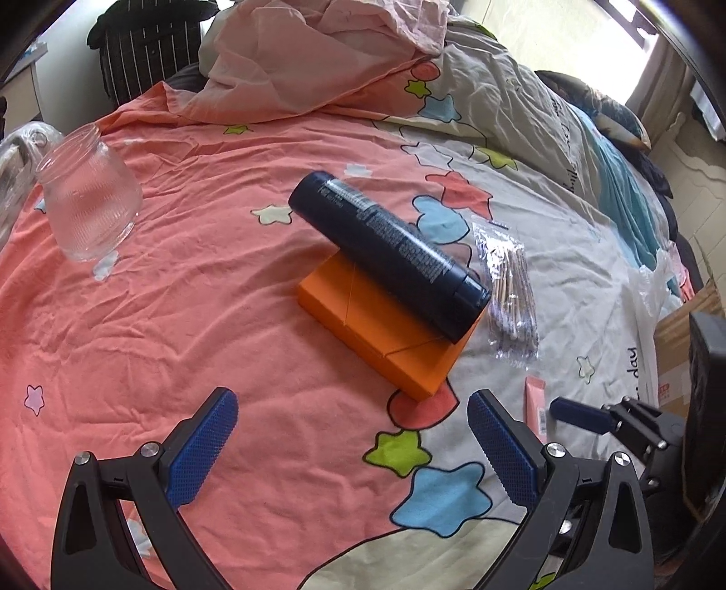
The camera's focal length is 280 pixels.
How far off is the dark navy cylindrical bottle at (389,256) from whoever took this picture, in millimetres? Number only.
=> 147
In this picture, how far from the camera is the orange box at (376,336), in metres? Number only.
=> 0.152
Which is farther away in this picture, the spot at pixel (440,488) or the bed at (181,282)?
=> bed at (181,282)
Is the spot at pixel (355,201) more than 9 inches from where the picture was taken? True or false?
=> false
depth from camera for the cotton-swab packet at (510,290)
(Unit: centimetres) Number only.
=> 20.1
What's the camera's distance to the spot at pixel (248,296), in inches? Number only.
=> 6.7
